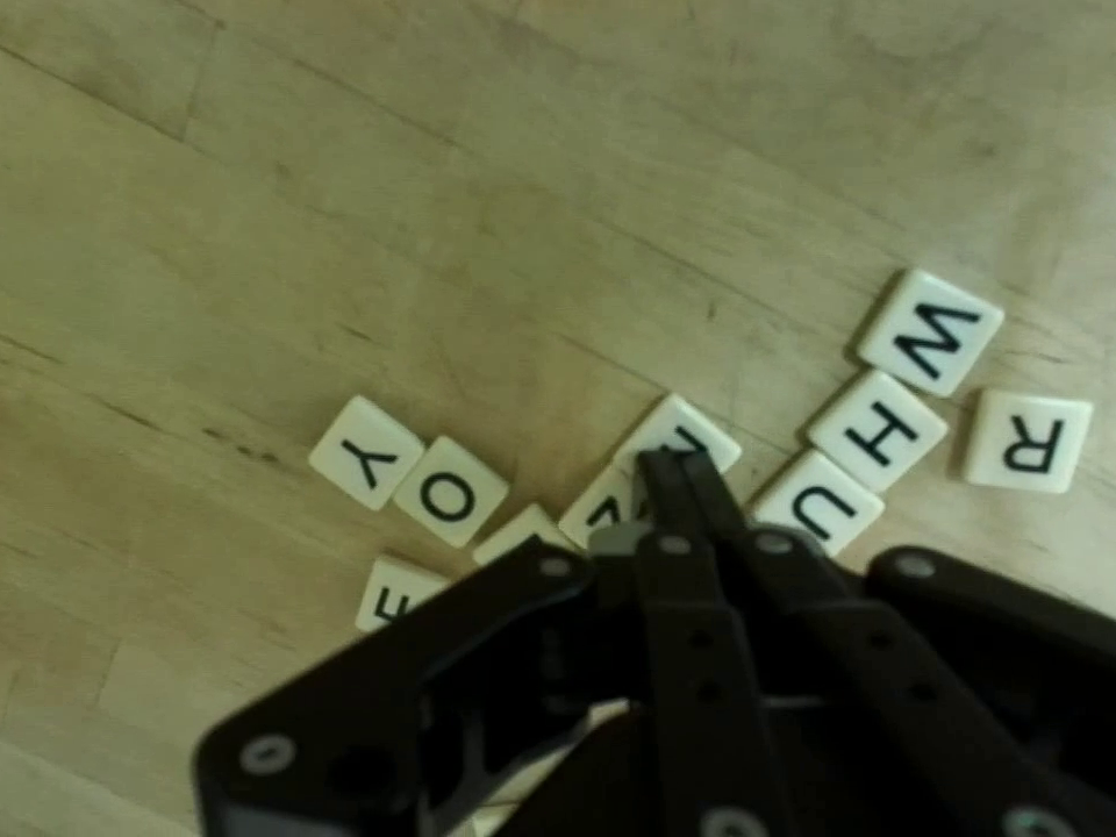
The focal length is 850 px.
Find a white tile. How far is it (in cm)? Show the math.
Location: (935, 327)
Edges: (902, 380), (958, 288)
Span in the image = sqrt((958 - 902)**2 + (380 - 288)**2) = 108 px
Actual span ~ 1.9 cm
Depth = focal length * actual span / span in the image = 850 * 1.9 / 108 = 15.0 cm
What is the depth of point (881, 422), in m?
0.16
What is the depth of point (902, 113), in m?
0.15
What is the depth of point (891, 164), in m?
0.15
